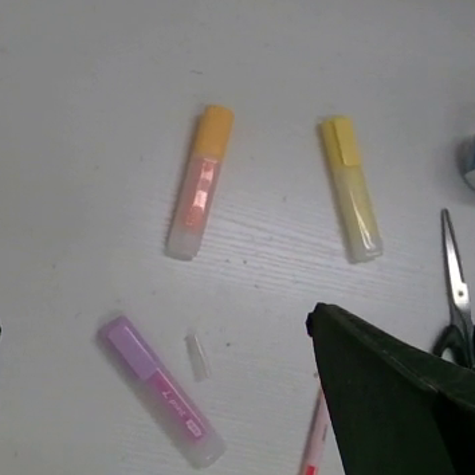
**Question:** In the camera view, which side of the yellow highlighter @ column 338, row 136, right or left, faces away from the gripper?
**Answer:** right

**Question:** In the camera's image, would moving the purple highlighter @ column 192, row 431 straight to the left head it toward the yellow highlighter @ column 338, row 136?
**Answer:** no

